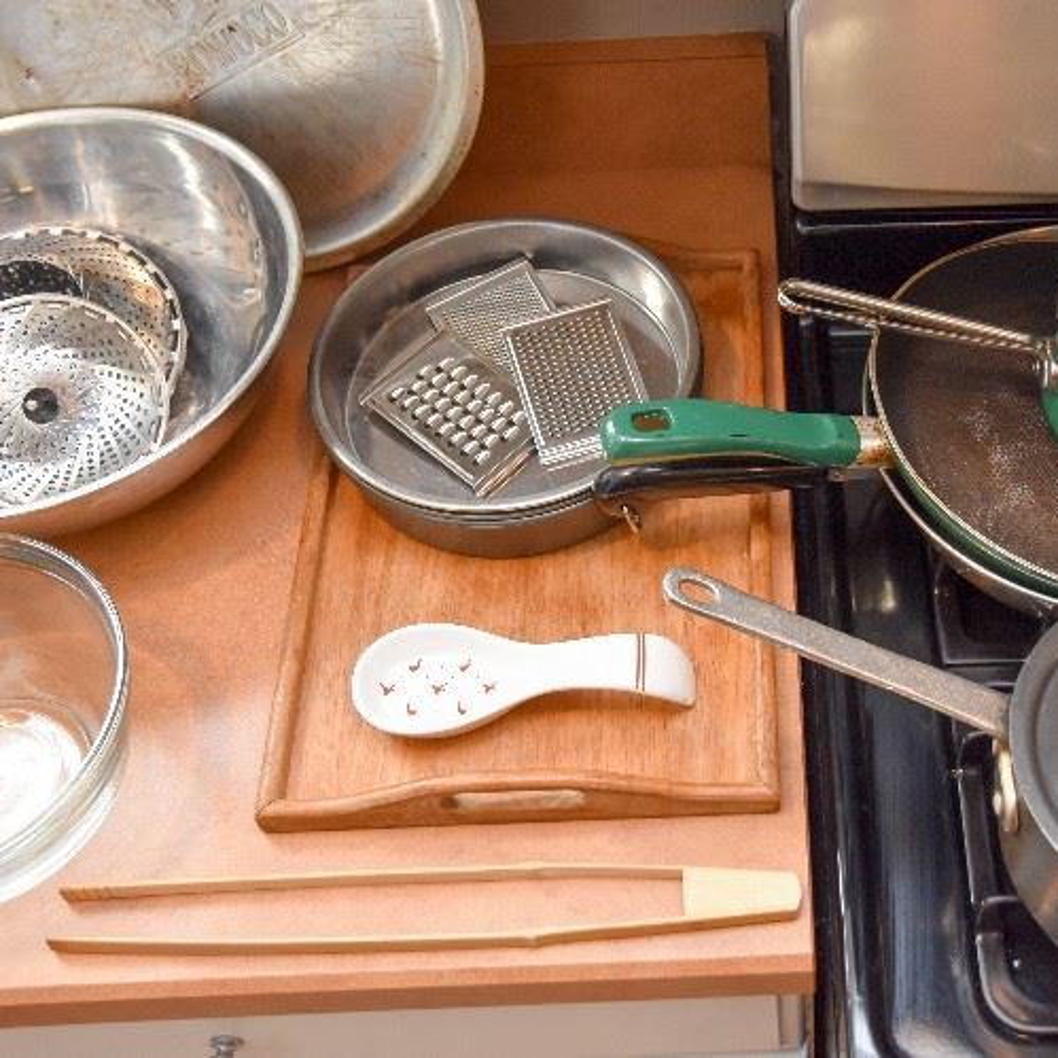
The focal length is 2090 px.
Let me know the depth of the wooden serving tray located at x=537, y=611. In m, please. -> 1.229 meters
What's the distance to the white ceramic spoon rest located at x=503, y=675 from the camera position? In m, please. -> 1.178 meters
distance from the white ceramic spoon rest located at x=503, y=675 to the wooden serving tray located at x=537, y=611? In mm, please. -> 63 millimeters
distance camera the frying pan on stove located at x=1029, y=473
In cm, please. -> 122.4 centimeters
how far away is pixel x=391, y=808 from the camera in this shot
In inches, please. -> 44.8 inches
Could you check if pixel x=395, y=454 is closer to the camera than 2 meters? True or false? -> true
